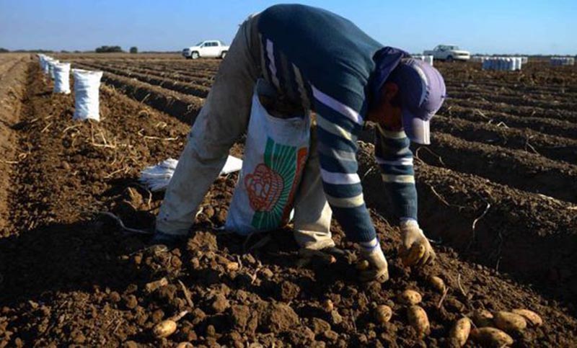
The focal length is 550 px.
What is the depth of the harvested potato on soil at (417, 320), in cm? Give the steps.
Endpoints: (411, 305), (426, 334)
Actual size ≈ 13.1 cm
Size in the image = √((426 − 411)² + (334 − 305)²) = 33 px
Distance from the camera = focal length × actual size ÷ size in the image = 550 × 13.1 ÷ 33 = 218.3 cm
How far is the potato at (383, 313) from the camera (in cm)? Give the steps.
Endpoints: (384, 304), (384, 323)
Actual size ≈ 7.7 cm
Size in the image = 323 − 304 = 19 px
Distance from the camera = focal length × actual size ÷ size in the image = 550 × 7.7 ÷ 19 = 222.9 cm
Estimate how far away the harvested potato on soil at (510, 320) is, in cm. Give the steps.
Endpoints: (494, 319), (527, 323)
Actual size ≈ 13.2 cm
Size in the image = √((527 − 494)² + (323 − 319)²) = 33 px
Distance from the camera = focal length × actual size ÷ size in the image = 550 × 13.2 ÷ 33 = 220.0 cm
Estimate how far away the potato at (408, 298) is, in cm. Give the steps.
Endpoints: (398, 295), (422, 298)
Actual size ≈ 10.5 cm
Size in the image = √((422 − 398)² + (298 − 295)²) = 24 px
Distance from the camera = focal length × actual size ÷ size in the image = 550 × 10.5 ÷ 24 = 240.6 cm
